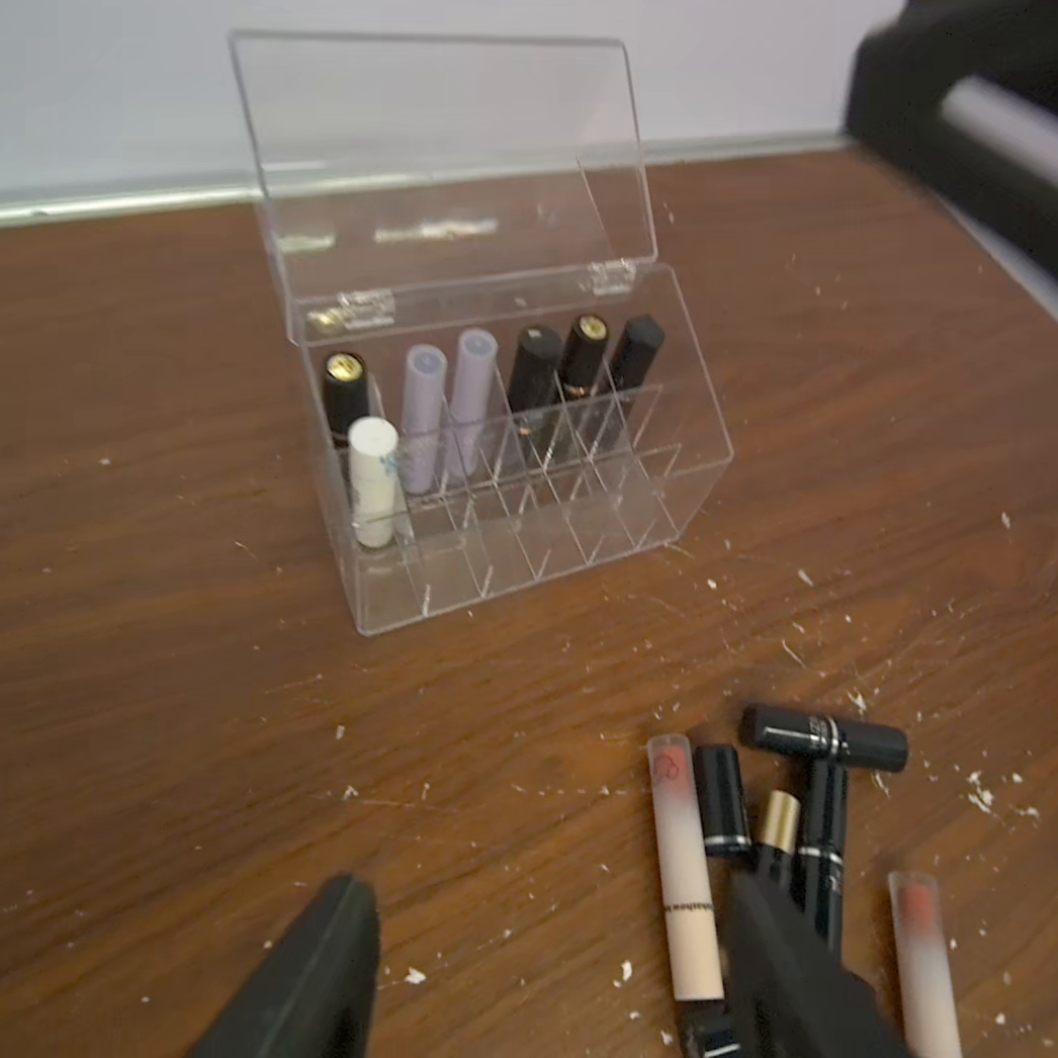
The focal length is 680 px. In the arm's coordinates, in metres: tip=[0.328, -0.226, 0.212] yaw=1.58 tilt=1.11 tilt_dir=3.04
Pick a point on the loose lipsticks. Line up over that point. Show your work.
Loose lipsticks: pixel (822, 825)
Going straight down, the gripper lands at: (424, 982)
Offset right in the image ≈ 0.164 m
Offset up in the image ≈ 0.054 m
Image right, in the arm's axes = (cos(yaw), sin(yaw)) = (cos(1.58), sin(1.58)) = (-0.009, 1.000)
Image up, in the arm's axes = (-sin(yaw), cos(yaw)) = (-1.000, -0.009)
Move = offset right · image right + offset up · image up = 0.164 · (-0.009, 1.000) + 0.054 · (-1.000, -0.009) = (-0.055, 0.164) m
Goal = tip + move = (0.328, -0.226) + (-0.055, 0.164) = (0.273, -0.062) m
Distance to move = √((-0.055)² + 0.164²) = 0.173 m
Already lined up (within 0.02 m)? 0.173 ≥ 0.02, so no
